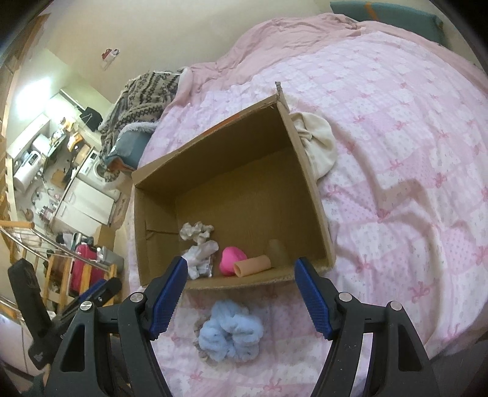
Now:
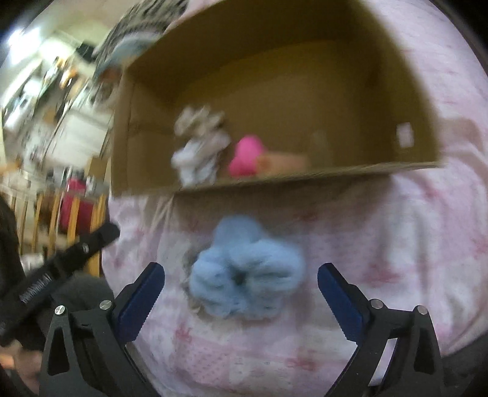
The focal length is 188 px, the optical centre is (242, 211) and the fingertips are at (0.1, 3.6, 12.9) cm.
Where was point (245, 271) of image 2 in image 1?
[230, 332]
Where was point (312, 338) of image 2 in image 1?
[279, 371]
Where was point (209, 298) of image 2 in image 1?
[211, 348]
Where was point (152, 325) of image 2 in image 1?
[172, 372]
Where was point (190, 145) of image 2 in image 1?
[192, 250]
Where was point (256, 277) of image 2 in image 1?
[235, 335]
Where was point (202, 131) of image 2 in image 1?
[199, 241]
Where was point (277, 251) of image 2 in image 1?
[243, 321]
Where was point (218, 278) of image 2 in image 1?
[215, 337]
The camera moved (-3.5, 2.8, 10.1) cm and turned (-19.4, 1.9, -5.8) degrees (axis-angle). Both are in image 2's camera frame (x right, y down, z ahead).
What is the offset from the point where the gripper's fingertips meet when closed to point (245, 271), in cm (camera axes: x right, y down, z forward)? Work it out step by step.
Same point in image 1: (230, 332)
Lens distortion: too large to triangulate
Depth by eye ~ 12.3 cm
Right of the camera ~ 0.2 cm
Down from the camera ~ 4.1 cm
Offset = (right, down, depth) - fingertips = (0.2, 4.1, 12.3) - (0.1, 3.6, 12.9) = (0.1, 0.5, -0.6) cm
Is that point where the fingertips would close? yes
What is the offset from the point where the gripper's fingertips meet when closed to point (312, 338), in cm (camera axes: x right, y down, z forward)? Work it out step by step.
Same point in image 1: (279, 371)
Lens distortion: too large to triangulate
Depth by eye ~ 12.1 cm
Right of the camera ~ 5.7 cm
Down from the camera ~ 10.4 cm
Offset = (right, down, depth) - fingertips = (5.7, 10.4, 12.1) - (0.1, 3.6, 12.9) = (5.6, 6.8, -0.8) cm
Is that point where the fingertips would close? no
